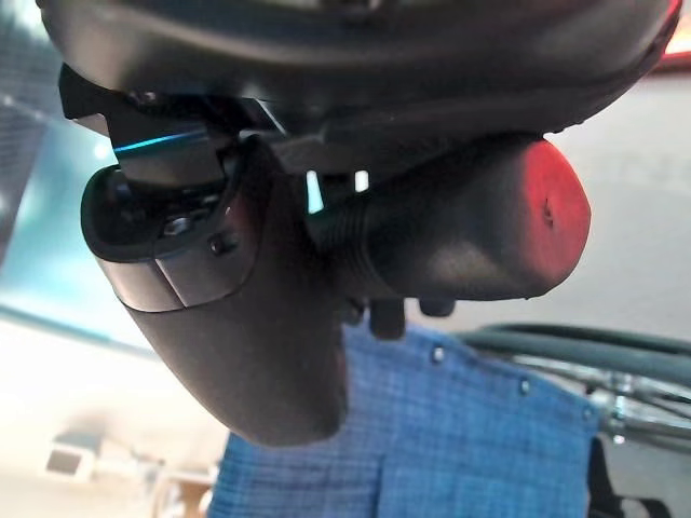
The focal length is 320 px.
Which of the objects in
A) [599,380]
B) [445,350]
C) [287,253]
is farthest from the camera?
[599,380]

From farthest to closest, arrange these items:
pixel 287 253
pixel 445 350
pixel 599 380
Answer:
1. pixel 599 380
2. pixel 445 350
3. pixel 287 253

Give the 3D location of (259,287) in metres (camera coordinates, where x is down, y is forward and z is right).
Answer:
(0.004, 0.062, -0.016)

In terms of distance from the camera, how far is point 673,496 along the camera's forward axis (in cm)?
36.7

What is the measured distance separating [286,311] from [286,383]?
0.018 metres

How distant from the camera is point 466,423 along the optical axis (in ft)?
0.695

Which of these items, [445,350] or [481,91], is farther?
[445,350]

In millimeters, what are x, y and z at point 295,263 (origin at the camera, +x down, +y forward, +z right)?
(-1, 69, -10)

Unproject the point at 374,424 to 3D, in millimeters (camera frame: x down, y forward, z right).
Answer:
(84, 175, 16)

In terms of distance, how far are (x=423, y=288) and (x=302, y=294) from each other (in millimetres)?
26

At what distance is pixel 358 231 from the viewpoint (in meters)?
0.075

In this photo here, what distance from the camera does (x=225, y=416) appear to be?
0.253 feet

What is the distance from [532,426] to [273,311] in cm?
26.6

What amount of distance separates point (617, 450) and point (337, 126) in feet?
1.508

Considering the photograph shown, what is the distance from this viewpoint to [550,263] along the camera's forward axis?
6.4 centimetres

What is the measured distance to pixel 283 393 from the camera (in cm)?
7.5

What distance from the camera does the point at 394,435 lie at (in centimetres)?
18.1

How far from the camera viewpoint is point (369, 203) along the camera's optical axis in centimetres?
7.5

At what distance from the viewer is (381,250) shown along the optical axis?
7.2 centimetres

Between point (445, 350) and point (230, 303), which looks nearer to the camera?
point (230, 303)

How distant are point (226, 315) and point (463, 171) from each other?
53mm

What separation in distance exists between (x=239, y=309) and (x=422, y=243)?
0.126 ft

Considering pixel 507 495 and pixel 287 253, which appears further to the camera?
pixel 507 495
